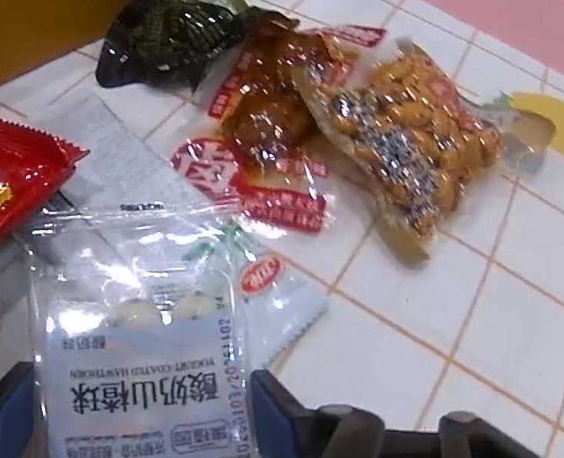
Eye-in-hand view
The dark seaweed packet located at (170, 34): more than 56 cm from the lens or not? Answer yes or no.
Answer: no
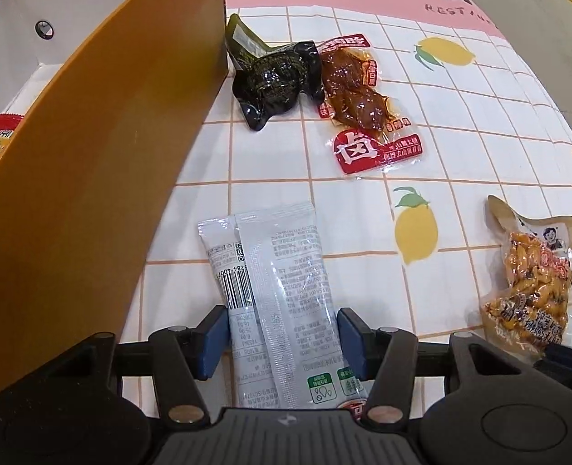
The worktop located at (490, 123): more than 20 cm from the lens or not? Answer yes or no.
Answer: yes
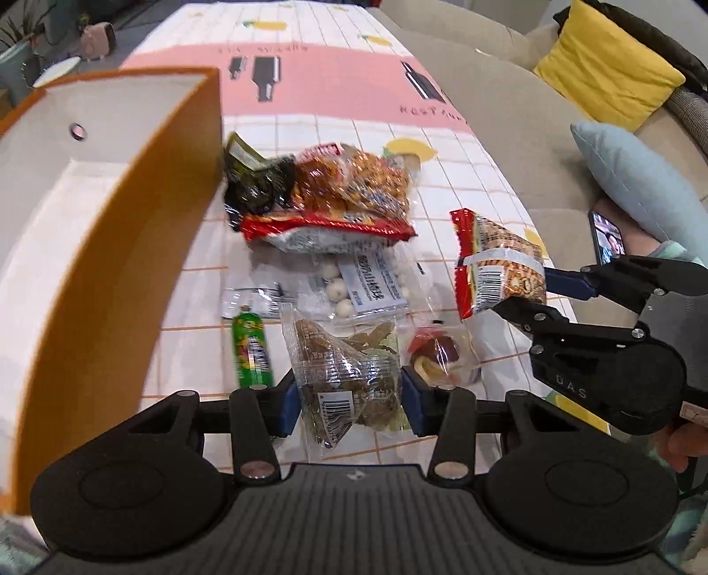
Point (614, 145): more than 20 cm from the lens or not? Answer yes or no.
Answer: yes
